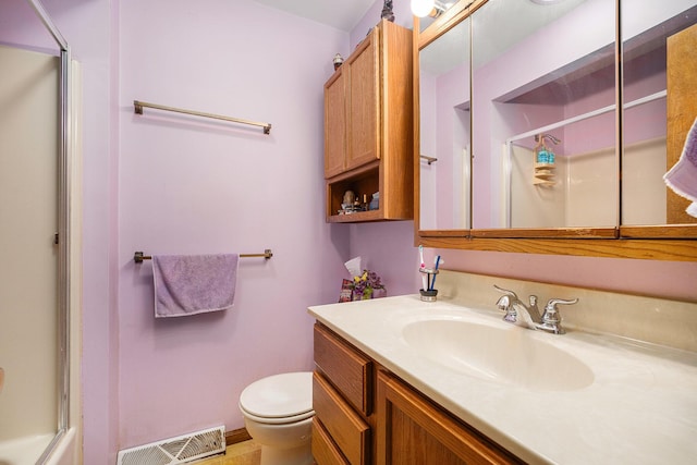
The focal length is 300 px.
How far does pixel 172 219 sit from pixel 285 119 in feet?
2.80

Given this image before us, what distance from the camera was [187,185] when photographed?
158cm

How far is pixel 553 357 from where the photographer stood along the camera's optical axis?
0.73 metres

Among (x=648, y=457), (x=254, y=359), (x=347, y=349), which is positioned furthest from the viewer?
(x=254, y=359)

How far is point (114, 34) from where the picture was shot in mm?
1390

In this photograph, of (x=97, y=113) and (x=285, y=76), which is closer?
(x=97, y=113)

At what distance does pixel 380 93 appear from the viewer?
129 cm

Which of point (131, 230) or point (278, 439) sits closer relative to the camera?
point (278, 439)

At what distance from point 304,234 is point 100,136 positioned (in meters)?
1.07

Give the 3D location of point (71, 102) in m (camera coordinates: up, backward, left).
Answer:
(0.53, -1.23, 1.13)

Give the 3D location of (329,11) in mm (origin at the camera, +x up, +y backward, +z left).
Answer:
(1326, -1813, 114)

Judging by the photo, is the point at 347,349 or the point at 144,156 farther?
the point at 144,156

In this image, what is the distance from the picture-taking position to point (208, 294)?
5.10 ft

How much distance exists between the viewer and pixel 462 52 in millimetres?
1090

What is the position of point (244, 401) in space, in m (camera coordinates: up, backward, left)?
(-0.74, -1.32, 0.45)

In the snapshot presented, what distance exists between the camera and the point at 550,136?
0.85m

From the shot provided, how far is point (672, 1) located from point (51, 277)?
2.03 meters

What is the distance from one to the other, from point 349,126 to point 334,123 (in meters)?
0.18

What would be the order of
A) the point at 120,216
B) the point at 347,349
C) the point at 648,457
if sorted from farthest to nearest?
1. the point at 120,216
2. the point at 347,349
3. the point at 648,457

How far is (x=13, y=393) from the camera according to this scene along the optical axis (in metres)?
1.14

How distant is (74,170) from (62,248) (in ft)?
1.04

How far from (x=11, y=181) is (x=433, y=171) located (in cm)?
161

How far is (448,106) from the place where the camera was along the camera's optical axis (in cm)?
116
